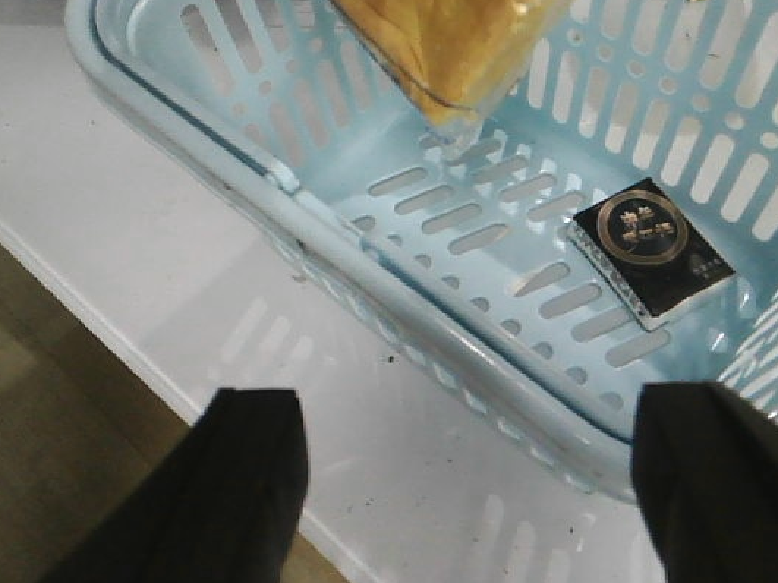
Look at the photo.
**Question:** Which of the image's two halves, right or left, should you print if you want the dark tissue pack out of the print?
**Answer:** Left.

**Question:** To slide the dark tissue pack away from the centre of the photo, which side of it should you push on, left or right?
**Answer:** Left.

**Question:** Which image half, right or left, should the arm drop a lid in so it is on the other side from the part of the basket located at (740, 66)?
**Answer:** Left.

